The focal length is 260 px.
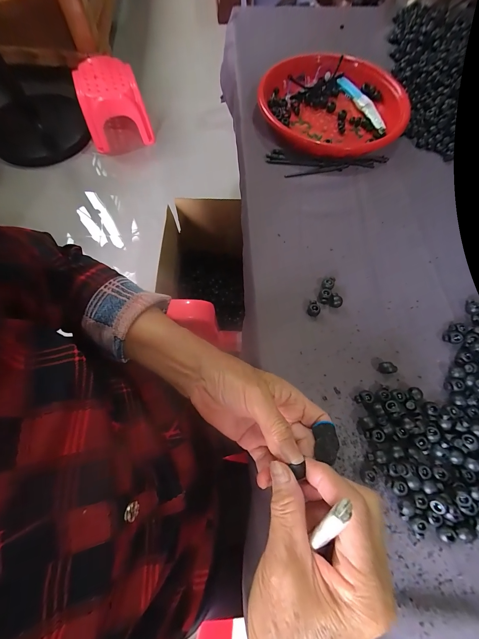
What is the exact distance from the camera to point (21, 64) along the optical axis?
46.11 inches

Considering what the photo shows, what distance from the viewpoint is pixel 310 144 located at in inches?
17.00

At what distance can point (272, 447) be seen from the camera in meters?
0.196

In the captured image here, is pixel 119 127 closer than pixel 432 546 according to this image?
No

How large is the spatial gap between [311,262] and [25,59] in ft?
5.635

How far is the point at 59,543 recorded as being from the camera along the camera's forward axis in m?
0.156

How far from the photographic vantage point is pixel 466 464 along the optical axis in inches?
10.53

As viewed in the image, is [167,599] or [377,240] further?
[377,240]

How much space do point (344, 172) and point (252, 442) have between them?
0.438m

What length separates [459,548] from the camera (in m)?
0.251

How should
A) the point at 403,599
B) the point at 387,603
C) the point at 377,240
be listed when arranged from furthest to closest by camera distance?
the point at 377,240
the point at 403,599
the point at 387,603

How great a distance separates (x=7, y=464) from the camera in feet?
0.477

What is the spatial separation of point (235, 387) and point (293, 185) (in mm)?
350

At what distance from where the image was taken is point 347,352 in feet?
1.052

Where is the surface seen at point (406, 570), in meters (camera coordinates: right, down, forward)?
(0.156, 0.234, 0.245)

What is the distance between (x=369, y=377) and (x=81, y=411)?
0.293 meters

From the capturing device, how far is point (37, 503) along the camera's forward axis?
0.154 m

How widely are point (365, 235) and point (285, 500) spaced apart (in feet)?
1.209

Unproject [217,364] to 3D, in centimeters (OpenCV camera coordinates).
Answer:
(-1.9, 3.9, 23.1)

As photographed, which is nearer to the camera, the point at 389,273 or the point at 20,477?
the point at 20,477

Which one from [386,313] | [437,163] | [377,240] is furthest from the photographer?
[437,163]

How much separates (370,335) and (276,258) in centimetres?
16.2

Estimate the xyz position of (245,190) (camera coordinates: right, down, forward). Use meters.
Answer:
(0.010, -0.209, 0.425)
